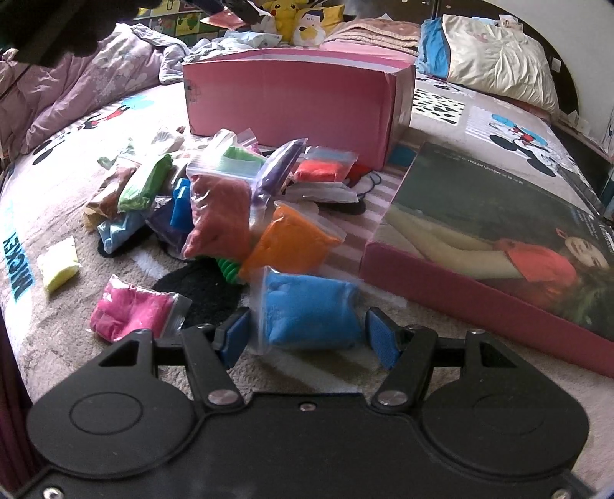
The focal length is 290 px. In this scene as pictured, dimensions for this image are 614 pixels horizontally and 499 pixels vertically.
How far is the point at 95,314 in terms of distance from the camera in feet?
0.488

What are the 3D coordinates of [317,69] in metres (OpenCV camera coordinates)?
(0.009, -0.175, 0.242)

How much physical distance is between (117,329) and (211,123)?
290mm

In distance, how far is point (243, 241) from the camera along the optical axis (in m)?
0.168

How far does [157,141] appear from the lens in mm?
256

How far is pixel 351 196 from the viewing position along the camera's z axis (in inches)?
7.58

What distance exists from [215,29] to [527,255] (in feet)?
6.427

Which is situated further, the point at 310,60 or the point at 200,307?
the point at 310,60

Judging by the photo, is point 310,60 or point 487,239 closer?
point 487,239

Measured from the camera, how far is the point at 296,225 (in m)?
0.168

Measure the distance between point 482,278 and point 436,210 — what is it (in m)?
0.063

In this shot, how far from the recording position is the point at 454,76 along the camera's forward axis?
886mm

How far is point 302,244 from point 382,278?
0.053 m

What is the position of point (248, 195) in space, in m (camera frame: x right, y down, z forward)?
(-0.038, -0.033, 0.177)

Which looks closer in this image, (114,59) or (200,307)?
(200,307)

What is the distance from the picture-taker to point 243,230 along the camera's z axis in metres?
0.168

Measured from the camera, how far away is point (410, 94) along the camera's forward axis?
345 millimetres

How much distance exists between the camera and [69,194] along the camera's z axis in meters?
0.271

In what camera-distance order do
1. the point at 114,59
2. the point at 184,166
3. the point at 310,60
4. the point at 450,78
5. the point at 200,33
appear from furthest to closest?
1. the point at 200,33
2. the point at 450,78
3. the point at 114,59
4. the point at 310,60
5. the point at 184,166

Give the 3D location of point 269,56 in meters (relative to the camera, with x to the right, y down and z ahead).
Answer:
(-0.072, -0.348, 0.431)

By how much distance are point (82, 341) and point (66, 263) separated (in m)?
0.081

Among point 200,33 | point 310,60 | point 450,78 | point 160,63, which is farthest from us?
point 200,33

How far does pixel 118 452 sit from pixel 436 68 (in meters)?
1.312
